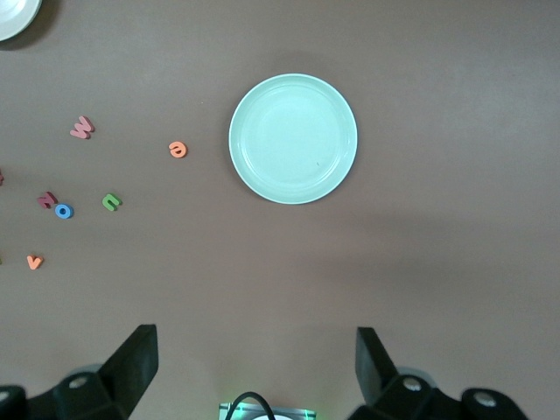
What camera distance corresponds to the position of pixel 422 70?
1.711 ft

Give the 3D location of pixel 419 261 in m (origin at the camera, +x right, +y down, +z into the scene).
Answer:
(0.244, 0.089, 0.601)

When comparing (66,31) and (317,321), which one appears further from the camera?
(317,321)

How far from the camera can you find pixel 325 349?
644 millimetres

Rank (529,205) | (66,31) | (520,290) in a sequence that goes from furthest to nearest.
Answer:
(520,290), (529,205), (66,31)

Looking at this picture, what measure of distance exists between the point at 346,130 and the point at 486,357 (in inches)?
20.50

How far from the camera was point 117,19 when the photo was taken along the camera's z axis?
49.9 cm

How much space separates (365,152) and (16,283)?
65.8 centimetres

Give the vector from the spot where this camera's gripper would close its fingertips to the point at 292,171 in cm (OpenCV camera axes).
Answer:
(2.8, -12.4, 38.9)

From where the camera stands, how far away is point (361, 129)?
54.3 cm

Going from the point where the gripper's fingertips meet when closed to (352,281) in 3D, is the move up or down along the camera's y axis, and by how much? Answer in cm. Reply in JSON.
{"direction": "down", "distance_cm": 6.6}

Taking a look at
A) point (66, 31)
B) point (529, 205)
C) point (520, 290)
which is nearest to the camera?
point (66, 31)

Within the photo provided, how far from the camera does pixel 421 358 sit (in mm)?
650

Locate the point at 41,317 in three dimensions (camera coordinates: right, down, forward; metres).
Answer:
(-0.448, 0.197, 0.624)

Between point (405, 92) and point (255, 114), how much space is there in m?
0.237

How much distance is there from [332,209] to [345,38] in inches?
10.49

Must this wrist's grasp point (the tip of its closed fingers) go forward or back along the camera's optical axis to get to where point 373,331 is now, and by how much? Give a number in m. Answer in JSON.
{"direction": "back", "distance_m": 0.025}

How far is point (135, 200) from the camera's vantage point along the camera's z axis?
57.0 centimetres

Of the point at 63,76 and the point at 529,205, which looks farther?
the point at 529,205

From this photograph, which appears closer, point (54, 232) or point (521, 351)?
point (54, 232)

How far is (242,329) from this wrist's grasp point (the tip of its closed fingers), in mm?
500

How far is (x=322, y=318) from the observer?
62.7cm

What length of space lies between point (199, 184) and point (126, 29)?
0.834ft

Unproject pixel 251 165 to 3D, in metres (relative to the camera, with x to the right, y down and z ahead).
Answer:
(-0.049, -0.073, 0.547)

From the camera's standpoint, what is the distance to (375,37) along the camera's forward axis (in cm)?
50.9

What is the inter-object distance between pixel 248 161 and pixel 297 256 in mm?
186

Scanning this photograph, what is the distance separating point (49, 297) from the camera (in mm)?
614
